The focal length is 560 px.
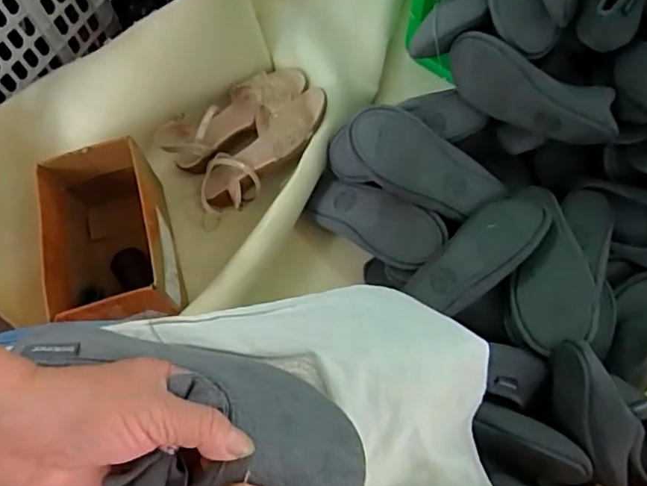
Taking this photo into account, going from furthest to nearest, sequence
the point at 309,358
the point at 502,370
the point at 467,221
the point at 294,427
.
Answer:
the point at 467,221, the point at 502,370, the point at 309,358, the point at 294,427

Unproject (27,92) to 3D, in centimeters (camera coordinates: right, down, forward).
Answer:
(-44.4, -22.7, 84.2)

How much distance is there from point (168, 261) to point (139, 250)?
0.098 m

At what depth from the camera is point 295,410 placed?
0.333m

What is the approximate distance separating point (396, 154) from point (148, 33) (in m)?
0.402

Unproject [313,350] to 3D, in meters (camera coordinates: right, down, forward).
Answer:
(-0.007, 0.072, 0.374)

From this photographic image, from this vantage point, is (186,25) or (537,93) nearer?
(537,93)

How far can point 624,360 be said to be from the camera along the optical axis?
70.6 centimetres

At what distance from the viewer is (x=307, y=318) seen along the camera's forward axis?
1.360 ft

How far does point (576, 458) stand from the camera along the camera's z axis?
0.649 m

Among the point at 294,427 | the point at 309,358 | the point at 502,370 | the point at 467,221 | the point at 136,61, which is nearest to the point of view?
the point at 294,427

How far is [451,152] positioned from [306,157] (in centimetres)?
20.8

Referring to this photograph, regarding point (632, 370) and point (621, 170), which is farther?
point (621, 170)

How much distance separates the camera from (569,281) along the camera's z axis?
2.318 feet

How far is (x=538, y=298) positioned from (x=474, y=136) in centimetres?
28.2

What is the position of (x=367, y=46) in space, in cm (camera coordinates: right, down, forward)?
(8.2, -36.4, 103.7)

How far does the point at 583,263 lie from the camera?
2.344 feet

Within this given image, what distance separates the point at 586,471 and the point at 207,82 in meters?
0.759

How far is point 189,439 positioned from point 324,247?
578 mm

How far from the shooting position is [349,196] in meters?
0.835

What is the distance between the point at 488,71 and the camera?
2.394 feet

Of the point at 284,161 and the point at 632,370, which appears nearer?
the point at 632,370

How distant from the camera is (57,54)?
0.880 meters
